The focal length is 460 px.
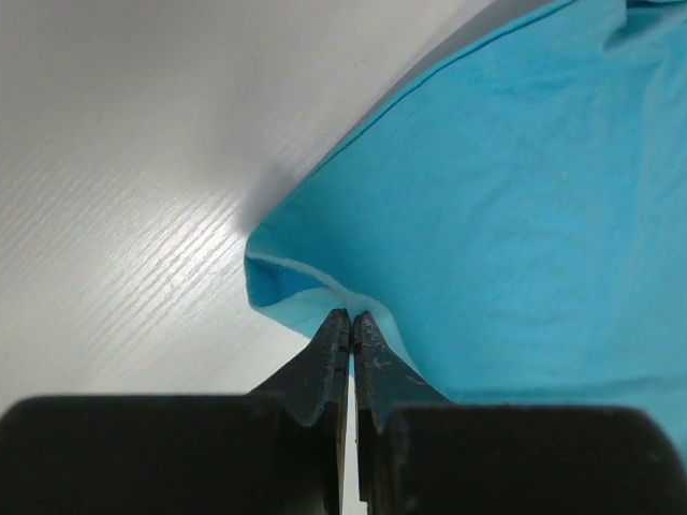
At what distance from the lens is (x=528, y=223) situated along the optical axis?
288mm

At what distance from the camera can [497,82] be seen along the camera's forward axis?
0.808 feet

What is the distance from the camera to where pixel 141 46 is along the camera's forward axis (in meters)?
0.199

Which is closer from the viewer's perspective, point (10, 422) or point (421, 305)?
point (10, 422)

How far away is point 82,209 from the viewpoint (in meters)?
0.216

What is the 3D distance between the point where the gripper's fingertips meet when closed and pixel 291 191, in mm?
110

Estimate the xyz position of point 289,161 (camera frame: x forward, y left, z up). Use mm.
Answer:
(234, 27, 48)

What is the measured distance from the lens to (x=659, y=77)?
272 mm

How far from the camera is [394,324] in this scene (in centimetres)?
28.4

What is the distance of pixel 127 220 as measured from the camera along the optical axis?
0.223 meters

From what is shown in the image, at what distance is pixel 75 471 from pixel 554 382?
1.238ft

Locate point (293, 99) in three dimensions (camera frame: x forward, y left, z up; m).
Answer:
(0.223, 0.024, 0.076)

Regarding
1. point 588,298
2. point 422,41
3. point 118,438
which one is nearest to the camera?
point 118,438

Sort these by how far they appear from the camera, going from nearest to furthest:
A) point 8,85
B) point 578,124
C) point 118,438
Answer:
1. point 118,438
2. point 8,85
3. point 578,124

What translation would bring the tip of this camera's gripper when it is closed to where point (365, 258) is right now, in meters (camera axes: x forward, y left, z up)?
(0.117, -0.011, 0.020)

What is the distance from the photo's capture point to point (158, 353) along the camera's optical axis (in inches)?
9.98

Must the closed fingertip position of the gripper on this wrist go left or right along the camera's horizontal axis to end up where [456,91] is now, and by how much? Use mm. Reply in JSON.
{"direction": "right", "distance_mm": 58}

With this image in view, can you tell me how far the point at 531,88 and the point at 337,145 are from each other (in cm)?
11.5

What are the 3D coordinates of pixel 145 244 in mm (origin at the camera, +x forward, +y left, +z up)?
(230, 97, 7)

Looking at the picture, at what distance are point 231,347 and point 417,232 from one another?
0.125 meters

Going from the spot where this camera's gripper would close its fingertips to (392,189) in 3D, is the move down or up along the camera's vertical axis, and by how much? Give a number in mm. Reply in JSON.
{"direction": "up", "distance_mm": 58}

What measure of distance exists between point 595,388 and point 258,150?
0.326 meters

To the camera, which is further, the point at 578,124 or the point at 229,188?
the point at 578,124

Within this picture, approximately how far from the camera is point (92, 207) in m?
0.217

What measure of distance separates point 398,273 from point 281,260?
0.239 ft

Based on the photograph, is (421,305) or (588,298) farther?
(588,298)

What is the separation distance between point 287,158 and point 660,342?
13.48 inches
